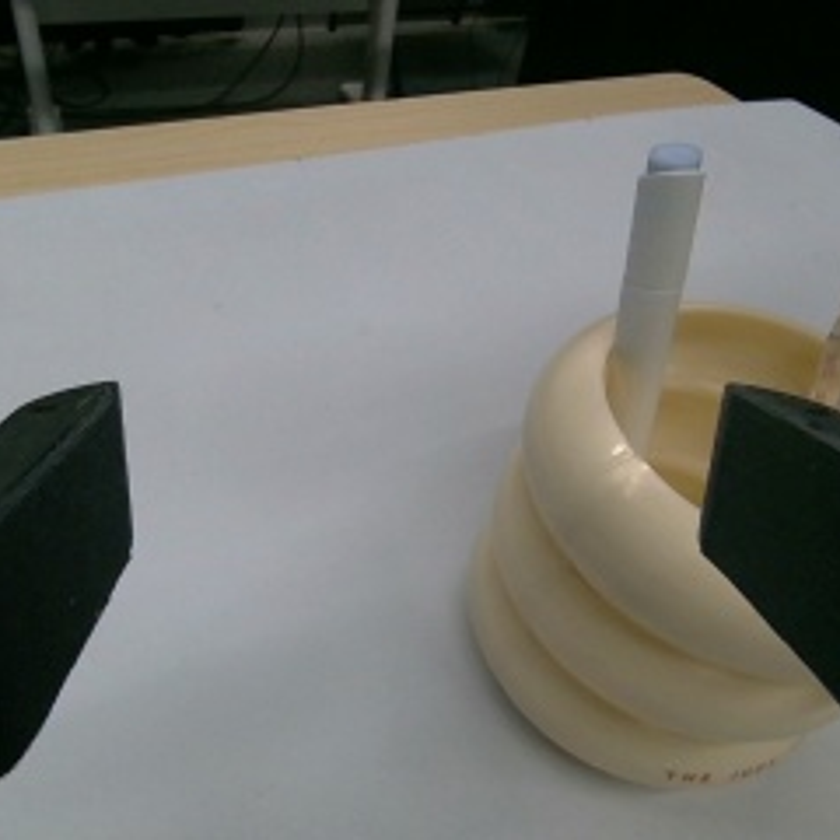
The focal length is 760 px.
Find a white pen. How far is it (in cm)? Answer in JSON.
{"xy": [670, 190], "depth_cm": 14.7}
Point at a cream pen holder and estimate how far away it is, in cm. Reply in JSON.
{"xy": [642, 666], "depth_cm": 16.7}
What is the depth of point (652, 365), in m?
0.17
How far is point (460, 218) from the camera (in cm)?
39.4
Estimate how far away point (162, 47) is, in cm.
190.0
